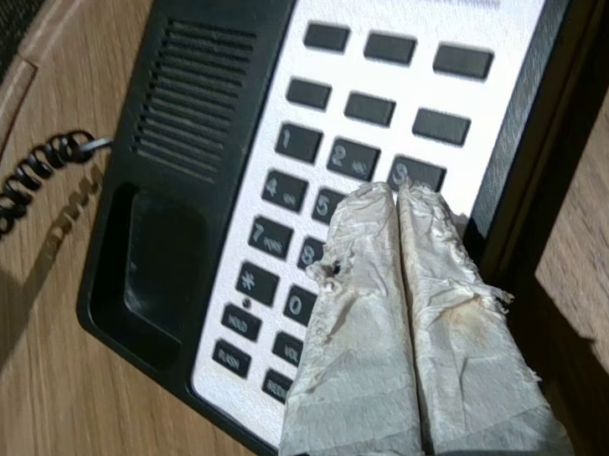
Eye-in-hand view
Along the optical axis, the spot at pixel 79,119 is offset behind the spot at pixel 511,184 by 16.7 centimetres.
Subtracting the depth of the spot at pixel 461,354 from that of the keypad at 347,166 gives 7.3 centimetres.
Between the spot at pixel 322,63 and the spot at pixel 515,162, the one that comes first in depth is the spot at pixel 515,162.
